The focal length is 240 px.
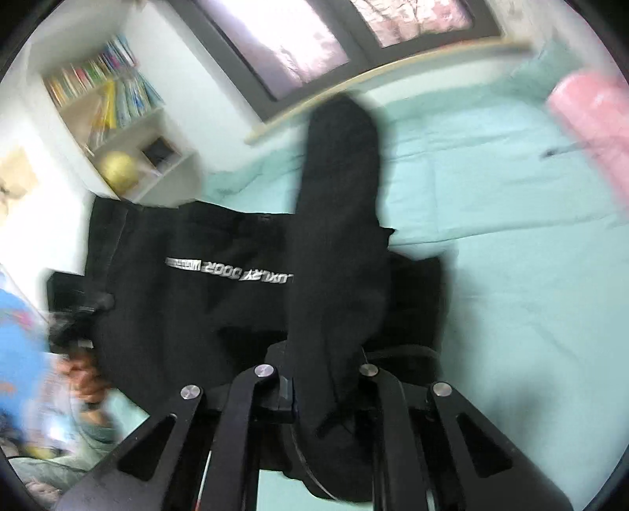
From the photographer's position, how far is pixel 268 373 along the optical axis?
8.2 cm

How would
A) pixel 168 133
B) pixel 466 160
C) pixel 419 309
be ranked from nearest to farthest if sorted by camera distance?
pixel 419 309 → pixel 466 160 → pixel 168 133

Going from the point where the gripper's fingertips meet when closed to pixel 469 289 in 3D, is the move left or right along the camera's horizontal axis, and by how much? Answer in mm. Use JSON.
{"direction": "right", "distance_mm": 207}

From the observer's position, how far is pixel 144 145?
1028 mm

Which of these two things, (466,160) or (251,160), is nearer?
(466,160)

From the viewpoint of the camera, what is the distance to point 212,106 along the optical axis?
3.062ft

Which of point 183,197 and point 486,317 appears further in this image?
point 183,197

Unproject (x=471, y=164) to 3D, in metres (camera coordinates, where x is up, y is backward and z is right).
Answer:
(0.232, -0.422, 0.357)

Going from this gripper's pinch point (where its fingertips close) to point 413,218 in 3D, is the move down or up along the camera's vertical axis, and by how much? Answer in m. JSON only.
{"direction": "up", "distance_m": 0.130}

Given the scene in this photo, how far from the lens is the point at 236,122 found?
3.197 feet

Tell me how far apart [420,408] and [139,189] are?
4.392ft

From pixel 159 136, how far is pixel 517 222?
5.214ft

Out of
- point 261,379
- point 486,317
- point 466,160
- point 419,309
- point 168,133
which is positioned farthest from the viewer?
point 168,133

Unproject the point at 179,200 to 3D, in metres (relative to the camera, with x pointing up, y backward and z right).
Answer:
(0.401, -1.263, -0.756)

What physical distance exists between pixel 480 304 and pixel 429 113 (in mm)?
697

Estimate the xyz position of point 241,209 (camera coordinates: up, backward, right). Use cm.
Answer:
(24.6, -96.5, -27.4)

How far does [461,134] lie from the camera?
1.625ft

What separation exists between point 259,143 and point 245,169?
14.5cm

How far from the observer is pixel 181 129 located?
1068 mm

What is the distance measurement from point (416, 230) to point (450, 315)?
183 millimetres

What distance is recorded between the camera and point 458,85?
1.850ft

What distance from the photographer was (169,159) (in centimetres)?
113.2

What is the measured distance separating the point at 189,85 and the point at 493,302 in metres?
1.400

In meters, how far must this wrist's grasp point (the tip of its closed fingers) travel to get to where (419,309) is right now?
0.104

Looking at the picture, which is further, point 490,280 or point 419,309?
point 490,280

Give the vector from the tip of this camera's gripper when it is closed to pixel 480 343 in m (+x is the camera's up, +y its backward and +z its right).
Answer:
(-0.047, -0.094, 0.194)

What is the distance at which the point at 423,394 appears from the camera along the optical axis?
73 mm
